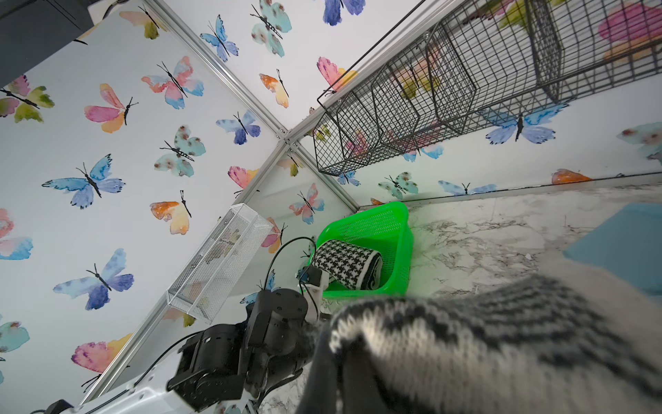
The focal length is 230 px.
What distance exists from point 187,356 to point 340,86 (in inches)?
23.11

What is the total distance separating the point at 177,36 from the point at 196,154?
329mm

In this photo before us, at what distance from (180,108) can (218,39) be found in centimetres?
21.9

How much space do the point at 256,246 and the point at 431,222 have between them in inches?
19.16

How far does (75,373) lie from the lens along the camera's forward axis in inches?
21.13

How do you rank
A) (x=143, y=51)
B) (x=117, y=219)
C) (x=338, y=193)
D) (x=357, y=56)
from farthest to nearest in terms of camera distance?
(x=338, y=193) → (x=143, y=51) → (x=117, y=219) → (x=357, y=56)

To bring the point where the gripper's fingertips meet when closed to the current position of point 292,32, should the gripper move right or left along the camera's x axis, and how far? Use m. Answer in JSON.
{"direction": "left", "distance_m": 0.095}

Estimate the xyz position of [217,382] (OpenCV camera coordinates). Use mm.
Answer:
(-134, 191, 267)

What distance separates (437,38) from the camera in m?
0.388

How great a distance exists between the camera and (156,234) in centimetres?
65.2

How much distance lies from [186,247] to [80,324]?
0.260 metres

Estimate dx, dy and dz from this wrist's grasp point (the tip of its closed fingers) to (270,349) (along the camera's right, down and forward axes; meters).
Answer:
(-0.075, 0.111, 0.184)

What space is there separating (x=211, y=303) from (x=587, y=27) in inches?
31.54

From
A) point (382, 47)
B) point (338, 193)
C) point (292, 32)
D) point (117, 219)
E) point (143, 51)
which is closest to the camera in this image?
point (382, 47)

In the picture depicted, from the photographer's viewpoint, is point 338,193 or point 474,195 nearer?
point 474,195

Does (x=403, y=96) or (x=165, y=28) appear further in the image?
(x=165, y=28)

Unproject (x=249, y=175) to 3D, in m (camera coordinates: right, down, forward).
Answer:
(-0.287, -0.098, 0.801)

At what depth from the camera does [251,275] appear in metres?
0.780

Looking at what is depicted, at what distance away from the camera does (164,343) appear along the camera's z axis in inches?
25.01

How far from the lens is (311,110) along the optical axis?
70.8 centimetres

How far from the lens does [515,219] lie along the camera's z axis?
0.494 m

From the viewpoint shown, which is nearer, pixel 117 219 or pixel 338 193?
pixel 117 219

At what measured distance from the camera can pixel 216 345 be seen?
0.290 meters

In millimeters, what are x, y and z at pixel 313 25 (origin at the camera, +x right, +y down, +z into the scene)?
(-42, -365, 501)

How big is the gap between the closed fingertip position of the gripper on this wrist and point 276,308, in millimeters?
213

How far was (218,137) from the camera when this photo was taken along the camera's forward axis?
0.753m

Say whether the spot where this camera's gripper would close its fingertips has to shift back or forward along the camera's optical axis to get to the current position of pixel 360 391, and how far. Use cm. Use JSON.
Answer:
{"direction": "back", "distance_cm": 3.4}
